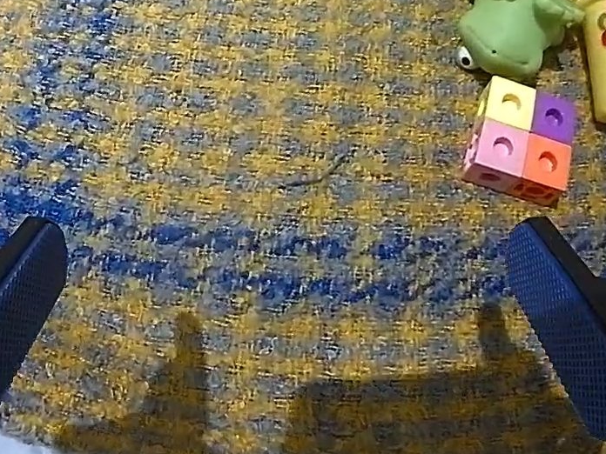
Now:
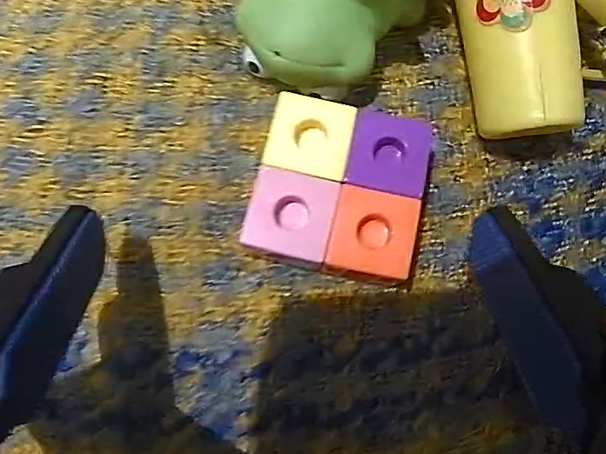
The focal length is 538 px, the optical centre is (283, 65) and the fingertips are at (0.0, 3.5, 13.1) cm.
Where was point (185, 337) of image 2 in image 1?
[425, 231]
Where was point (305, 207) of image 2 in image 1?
[509, 144]
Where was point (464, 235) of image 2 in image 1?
[585, 180]
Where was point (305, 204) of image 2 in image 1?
[509, 143]
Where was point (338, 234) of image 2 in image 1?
[529, 161]
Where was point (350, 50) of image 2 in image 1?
[532, 55]
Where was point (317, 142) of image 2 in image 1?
[513, 107]
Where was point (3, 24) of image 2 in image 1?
[274, 10]
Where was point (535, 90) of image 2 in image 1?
out of view
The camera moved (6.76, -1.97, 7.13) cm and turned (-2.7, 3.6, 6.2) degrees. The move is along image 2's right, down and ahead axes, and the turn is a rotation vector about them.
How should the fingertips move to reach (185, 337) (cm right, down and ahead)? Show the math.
Match in image 1: (425, 231)
Lens distortion: too large to triangulate
Estimated depth ≈ 11.4 cm
Right of the camera ≈ -2.3 cm
Down from the camera ≈ 6.4 cm
Offset = (right, down, depth) - fingertips = (-2.3, 6.4, 11.4) - (0.0, 3.5, 13.1) = (-2.3, 2.9, -1.7) cm
If I closed now, would that point be between the fingertips? no
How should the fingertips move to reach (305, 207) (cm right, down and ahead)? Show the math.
Match in image 1: (509, 144)
Lens distortion: too large to triangulate
Estimated depth ≈ 11.5 cm
Right of the camera = (x - centre x) * depth / focal length = (305 - 283) * 11.5 / 538 = 0.5 cm
Down from the camera = (y - centre y) * depth / focal length = (207 - 65) * 11.5 / 538 = 3.0 cm
Offset = (right, down, depth) - fingertips = (0.5, 3.0, 11.5) - (0.0, 3.5, 13.1) = (0.5, -0.5, -1.6) cm
If I closed now, would that point be between the fingertips? yes
